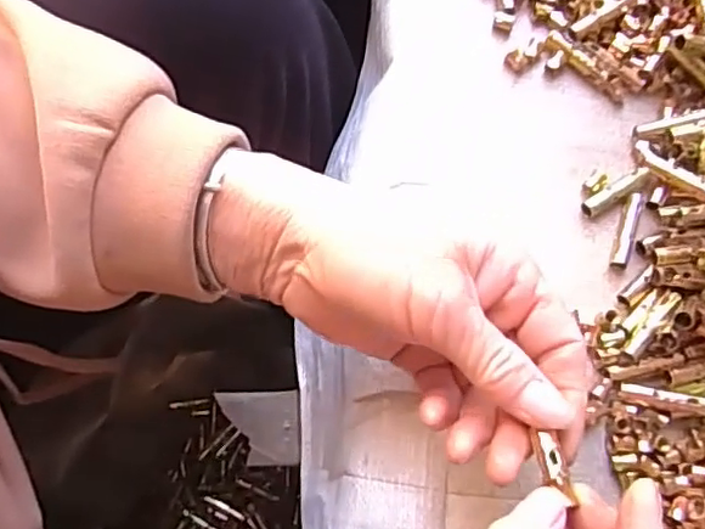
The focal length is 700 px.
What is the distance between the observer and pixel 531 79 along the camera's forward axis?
0.37 m

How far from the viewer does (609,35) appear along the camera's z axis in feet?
1.22

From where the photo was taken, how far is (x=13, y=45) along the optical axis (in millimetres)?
301

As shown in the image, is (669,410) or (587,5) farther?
(587,5)

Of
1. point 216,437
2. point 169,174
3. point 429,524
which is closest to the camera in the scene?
point 169,174

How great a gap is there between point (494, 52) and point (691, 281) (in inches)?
6.16

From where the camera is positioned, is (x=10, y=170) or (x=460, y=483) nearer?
(x=10, y=170)

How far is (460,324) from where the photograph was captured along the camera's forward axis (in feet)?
0.80

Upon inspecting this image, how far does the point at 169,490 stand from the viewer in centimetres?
60.5

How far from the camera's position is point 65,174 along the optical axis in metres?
0.26

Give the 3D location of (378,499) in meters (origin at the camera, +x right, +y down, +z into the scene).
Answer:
(0.012, 0.106, 0.314)

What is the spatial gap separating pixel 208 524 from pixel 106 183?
0.42 metres

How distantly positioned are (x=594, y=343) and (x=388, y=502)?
121 millimetres

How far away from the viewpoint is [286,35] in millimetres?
334

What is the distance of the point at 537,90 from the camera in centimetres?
37.3

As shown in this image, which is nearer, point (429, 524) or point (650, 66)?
point (429, 524)

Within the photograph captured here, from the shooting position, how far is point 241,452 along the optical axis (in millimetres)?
633

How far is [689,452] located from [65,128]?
0.29 m

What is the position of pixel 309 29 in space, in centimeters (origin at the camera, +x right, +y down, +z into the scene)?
(-2.1, -11.5, 35.4)

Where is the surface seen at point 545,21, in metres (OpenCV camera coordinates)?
(0.103, -0.130, 0.377)

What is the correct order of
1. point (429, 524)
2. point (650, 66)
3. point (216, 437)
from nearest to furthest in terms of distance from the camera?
point (429, 524) → point (650, 66) → point (216, 437)

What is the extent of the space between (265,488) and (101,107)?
42.9 cm

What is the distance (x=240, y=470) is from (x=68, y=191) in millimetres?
415
